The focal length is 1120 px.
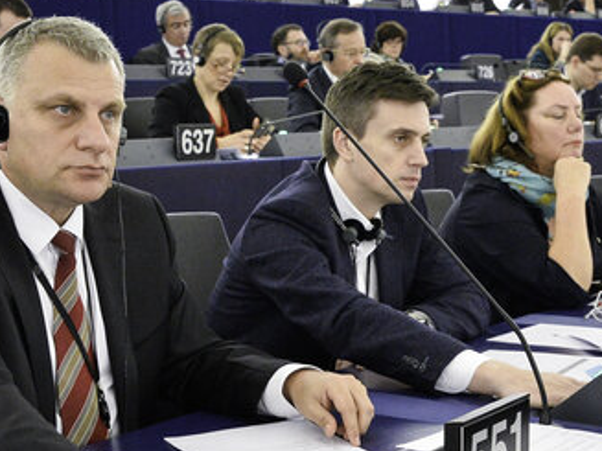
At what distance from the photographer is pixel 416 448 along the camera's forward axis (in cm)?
121

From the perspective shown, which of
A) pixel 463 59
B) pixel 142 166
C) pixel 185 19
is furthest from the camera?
pixel 463 59

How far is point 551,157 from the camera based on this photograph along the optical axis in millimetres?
2551

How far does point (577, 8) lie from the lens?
11.2m

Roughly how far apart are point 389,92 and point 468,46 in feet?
26.6

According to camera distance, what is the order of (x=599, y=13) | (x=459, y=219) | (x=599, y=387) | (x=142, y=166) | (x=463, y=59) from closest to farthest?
(x=599, y=387) < (x=459, y=219) < (x=142, y=166) < (x=463, y=59) < (x=599, y=13)

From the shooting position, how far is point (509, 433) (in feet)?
3.43

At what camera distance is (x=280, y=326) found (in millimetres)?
1935

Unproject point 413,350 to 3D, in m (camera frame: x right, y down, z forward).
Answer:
(0.16, 0.18, 1.56)

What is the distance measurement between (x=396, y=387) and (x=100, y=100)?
577mm

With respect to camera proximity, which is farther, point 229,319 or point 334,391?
point 229,319

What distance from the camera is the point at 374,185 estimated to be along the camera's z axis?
1.96 meters

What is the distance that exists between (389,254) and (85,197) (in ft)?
2.67

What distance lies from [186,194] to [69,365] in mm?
2261

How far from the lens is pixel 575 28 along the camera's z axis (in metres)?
10.4

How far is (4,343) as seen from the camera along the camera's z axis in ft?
4.45

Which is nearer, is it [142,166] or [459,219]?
[459,219]

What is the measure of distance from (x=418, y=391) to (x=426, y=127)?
681mm

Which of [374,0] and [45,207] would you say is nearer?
[45,207]

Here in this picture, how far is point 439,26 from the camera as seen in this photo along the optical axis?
9.77 m

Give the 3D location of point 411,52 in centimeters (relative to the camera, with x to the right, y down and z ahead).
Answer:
(95, -147, 956)

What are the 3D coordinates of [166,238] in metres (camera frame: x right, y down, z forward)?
(-0.20, 0.02, 1.65)

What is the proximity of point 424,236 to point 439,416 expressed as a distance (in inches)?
33.8
